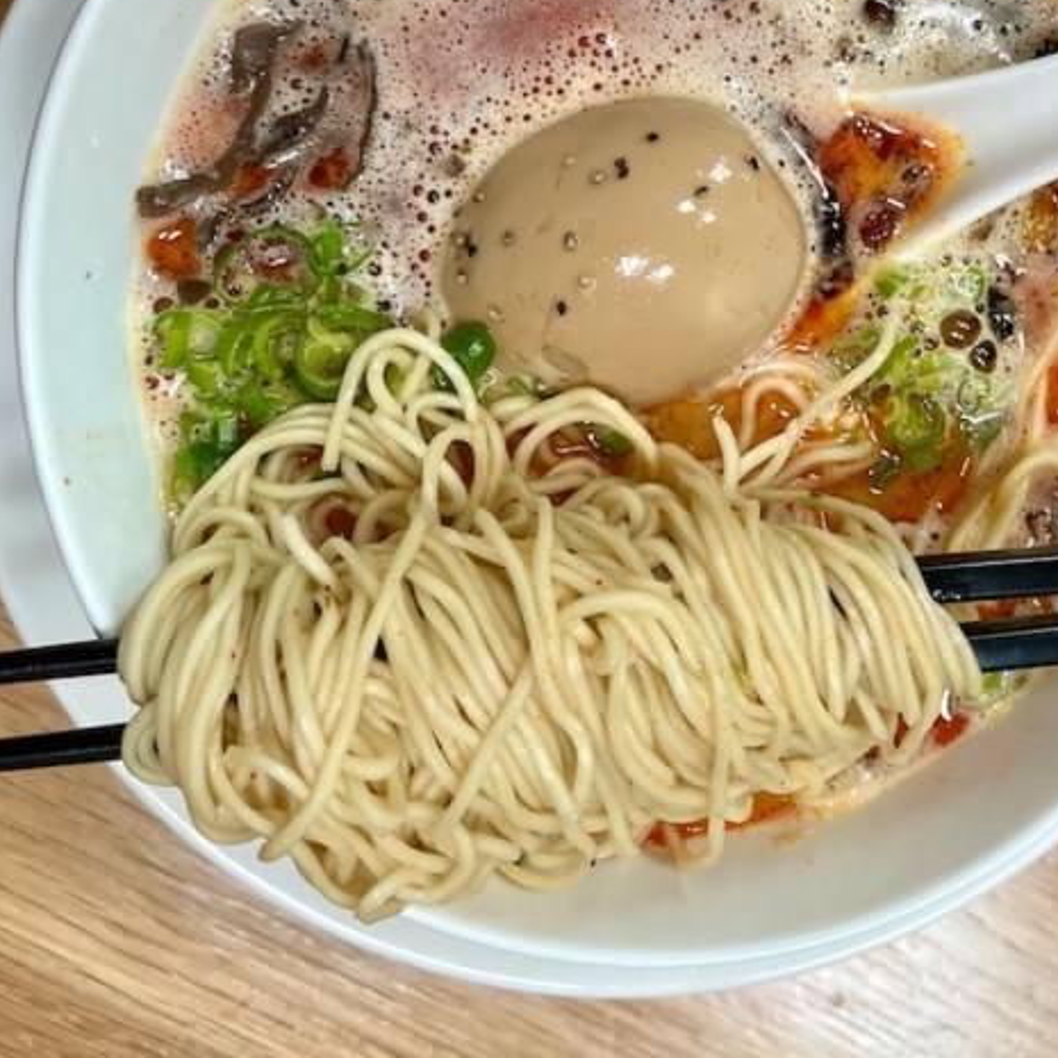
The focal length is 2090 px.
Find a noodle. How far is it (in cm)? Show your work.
Pixel: (515, 638)
Endpoints: (119, 658), (938, 610)
Size in pixels = sqrt((938 - 119)^2 + (658 - 610)^2) = 820 px
Real size: about 9.9 cm
Distance from the camera = focal length * real size / size in pixels = 2090 * 9.9 / 820 = 25.2 cm
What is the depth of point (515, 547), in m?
0.253
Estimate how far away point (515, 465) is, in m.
0.271
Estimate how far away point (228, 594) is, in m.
0.246
